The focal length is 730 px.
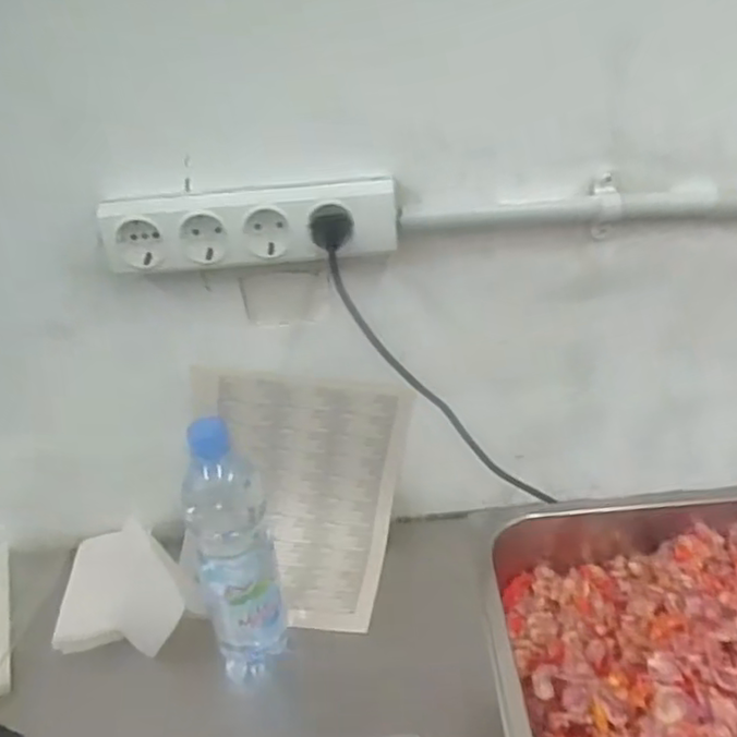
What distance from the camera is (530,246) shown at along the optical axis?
0.651 m

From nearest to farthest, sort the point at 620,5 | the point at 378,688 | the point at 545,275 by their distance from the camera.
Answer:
the point at 620,5 < the point at 545,275 < the point at 378,688

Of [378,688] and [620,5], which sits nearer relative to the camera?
[620,5]

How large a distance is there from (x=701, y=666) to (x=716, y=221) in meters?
0.399

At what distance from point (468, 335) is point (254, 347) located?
0.204 meters

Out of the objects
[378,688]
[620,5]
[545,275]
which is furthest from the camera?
[378,688]

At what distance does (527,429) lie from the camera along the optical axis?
0.755m

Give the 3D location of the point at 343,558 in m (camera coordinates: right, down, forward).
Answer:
(-0.026, 0.198, 0.756)

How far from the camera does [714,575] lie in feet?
1.701

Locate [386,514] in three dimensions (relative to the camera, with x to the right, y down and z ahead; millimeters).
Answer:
(19, 156, 779)

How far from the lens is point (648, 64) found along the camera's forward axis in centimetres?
59.7

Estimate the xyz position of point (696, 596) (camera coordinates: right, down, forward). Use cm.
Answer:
(22.0, 15.3, 48.7)

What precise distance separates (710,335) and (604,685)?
0.410 m

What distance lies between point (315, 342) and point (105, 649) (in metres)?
0.339

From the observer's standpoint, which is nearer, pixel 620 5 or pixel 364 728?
pixel 620 5

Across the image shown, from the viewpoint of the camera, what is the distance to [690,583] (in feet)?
1.657

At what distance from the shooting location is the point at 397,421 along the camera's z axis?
734 mm

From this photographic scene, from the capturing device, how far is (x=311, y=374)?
70.0 centimetres

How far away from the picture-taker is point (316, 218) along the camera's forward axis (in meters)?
0.591

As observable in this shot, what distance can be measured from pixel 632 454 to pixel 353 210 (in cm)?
41.5

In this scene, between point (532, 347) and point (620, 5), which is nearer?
point (620, 5)

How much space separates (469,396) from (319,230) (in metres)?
0.244

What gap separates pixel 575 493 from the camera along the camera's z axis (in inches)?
31.15
